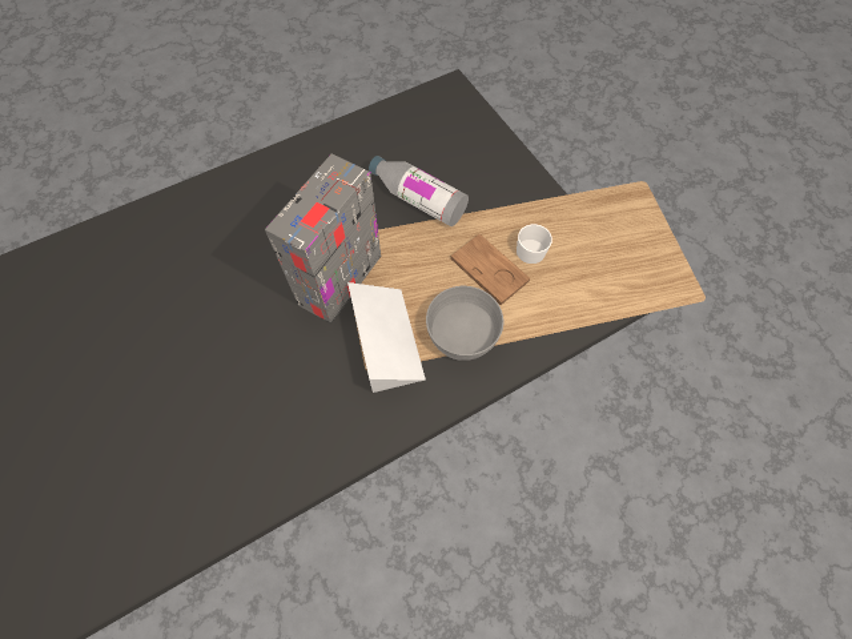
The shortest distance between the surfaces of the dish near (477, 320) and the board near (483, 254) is 2.1 centimeters.
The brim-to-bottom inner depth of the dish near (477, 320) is 3.5 centimeters.
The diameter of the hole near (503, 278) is 3.2 centimeters.
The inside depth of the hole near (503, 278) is 0.5 centimeters.
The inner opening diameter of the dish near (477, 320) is 10.7 centimeters.
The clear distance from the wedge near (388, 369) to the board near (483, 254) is 9.5 centimeters.
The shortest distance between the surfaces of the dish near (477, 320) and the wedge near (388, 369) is 2.5 centimeters.
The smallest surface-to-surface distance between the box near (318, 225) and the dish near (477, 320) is 12.0 centimeters.
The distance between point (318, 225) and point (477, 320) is 28.6 centimeters.
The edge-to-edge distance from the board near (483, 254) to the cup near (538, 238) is 1.8 centimeters.
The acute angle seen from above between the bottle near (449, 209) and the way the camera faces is 56°.
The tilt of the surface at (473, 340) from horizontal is 0°.
